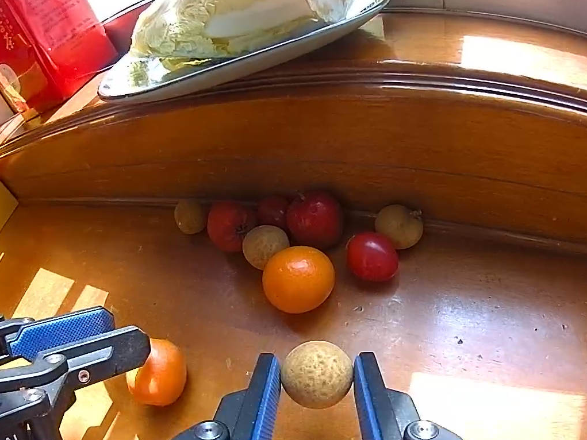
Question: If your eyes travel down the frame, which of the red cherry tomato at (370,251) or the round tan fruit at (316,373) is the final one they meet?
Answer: the round tan fruit

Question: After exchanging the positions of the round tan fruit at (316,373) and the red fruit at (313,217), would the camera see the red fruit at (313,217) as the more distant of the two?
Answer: no

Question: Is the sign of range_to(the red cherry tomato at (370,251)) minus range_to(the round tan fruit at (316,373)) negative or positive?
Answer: positive

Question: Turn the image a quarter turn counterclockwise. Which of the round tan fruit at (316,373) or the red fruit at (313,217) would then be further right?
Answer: the round tan fruit

